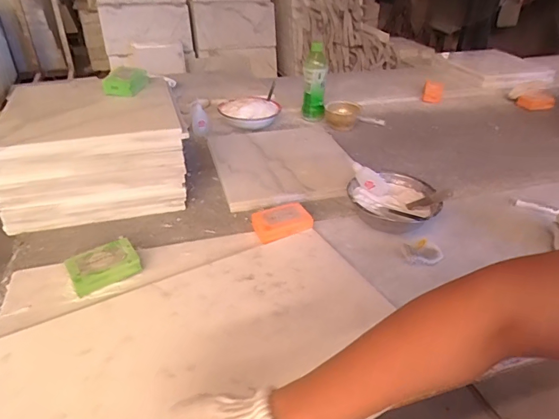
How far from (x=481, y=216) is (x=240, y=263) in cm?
46.9

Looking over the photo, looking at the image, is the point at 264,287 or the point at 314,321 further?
the point at 264,287

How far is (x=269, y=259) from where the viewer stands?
61.9 centimetres

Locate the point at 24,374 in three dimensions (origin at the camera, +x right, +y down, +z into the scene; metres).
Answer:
(-0.286, 0.185, 0.448)

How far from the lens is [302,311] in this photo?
1.756ft

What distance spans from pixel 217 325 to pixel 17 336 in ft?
0.806

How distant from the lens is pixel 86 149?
2.103ft

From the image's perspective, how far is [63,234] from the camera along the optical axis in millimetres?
684

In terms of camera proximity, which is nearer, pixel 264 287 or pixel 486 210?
pixel 264 287

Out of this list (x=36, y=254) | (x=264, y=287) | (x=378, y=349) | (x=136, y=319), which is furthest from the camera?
(x=36, y=254)

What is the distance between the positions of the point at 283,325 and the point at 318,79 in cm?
73.9

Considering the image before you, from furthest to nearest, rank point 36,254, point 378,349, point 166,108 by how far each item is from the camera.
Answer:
point 166,108 > point 36,254 > point 378,349

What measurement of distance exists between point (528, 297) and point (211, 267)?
16.68 inches

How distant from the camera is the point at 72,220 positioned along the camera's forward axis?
0.700 meters

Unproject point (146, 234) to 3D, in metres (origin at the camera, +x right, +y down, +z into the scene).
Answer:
(-0.228, 0.043, 0.683)

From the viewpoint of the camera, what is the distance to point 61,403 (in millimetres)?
425

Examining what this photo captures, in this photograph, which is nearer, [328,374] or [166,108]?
[328,374]

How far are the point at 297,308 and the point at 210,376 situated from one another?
144mm

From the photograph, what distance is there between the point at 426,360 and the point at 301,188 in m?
0.496

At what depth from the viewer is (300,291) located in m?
0.568

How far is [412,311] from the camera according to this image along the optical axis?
13.88 inches

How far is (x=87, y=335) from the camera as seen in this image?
0.497 metres

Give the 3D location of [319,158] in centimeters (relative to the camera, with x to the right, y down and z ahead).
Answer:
(8.9, -11.4, 88.8)
